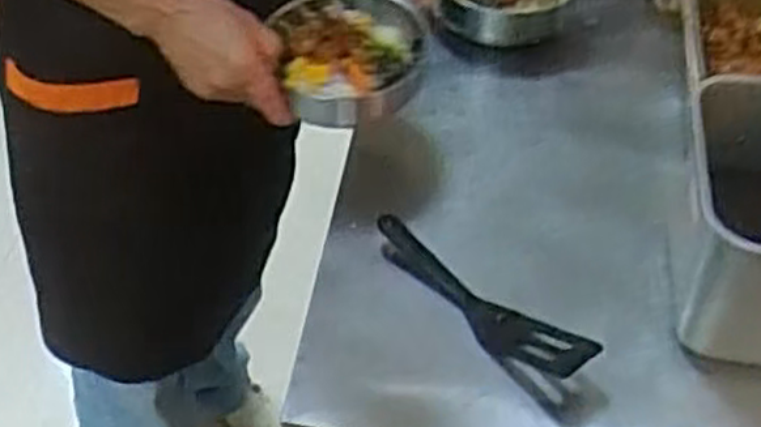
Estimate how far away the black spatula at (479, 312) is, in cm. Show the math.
Edge pixels: (377, 218), (597, 356)
Actual span: about 19.3 cm
Span in the image = sqrt((597 - 377)^2 + (356 - 218)^2) = 260 px
Focal length: about 990 px
Depth = focal length * actual span / span in the image = 990 * 19.3 / 260 = 73.5 cm
